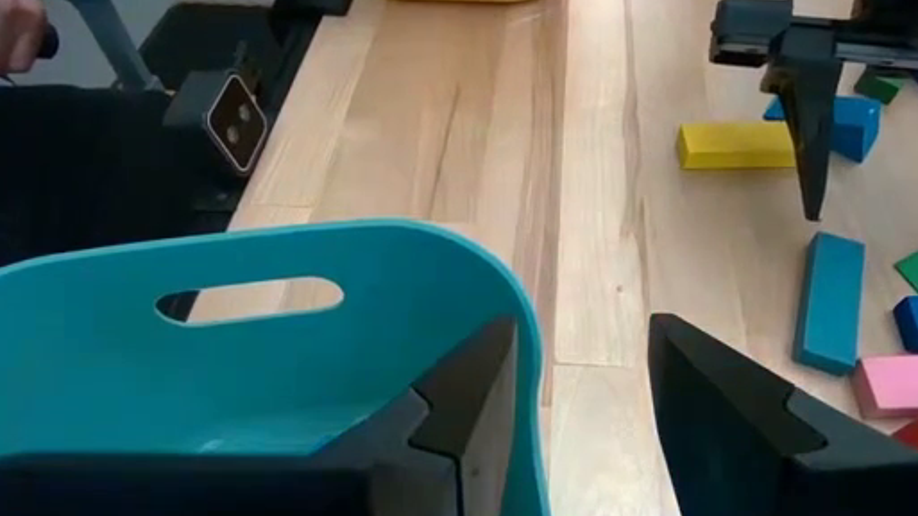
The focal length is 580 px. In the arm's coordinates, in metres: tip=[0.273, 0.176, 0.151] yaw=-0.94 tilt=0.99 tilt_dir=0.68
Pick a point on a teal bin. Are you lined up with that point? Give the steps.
Teal bin: pixel (83, 375)
Going straight down, the gripper lands at: (582, 504)
Gap right in the image ≈ -0.169 m
Gap up in the image ≈ 0.025 m
Image right, in the arm's axes = (cos(yaw), sin(yaw)) = (cos(-0.94), sin(-0.94)) = (0.590, -0.808)
Image up, in the arm's axes = (-sin(yaw), cos(yaw)) = (0.808, 0.590)
Move = gap right · image right + gap up · image up = -0.169 · (0.590, -0.808) + 0.025 · (0.808, 0.590) = (-0.080, 0.151) m
Target = tip + move = (0.273, 0.176) + (-0.080, 0.151) = (0.193, 0.327) m
Length of the move = √((-0.080)² + 0.151²) = 0.171 m
Lined up (within 0.02 m)? 0.171 ≥ 0.02, so no
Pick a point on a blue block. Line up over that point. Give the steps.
Blue block: pixel (834, 264)
Going straight down, the gripper lands at: (582, 504)
Gap right in the image ≈ 0.133 m
Gap up in the image ≈ 0.108 m
Image right, in the arm's axes = (cos(yaw), sin(yaw)) = (cos(-0.94), sin(-0.94)) = (0.590, -0.808)
Image up, in the arm's axes = (-sin(yaw), cos(yaw)) = (0.808, 0.590)
Move = gap right · image right + gap up · image up = 0.133 · (0.590, -0.808) + 0.108 · (0.808, 0.590) = (0.166, -0.044) m
Target = tip + move = (0.273, 0.176) + (0.166, -0.044) = (0.439, 0.132) m
Length of the move = √(0.166² + (-0.044)²) = 0.172 m
Lined up to begin with (within 0.02 m)? 0.172 ≥ 0.02, so no
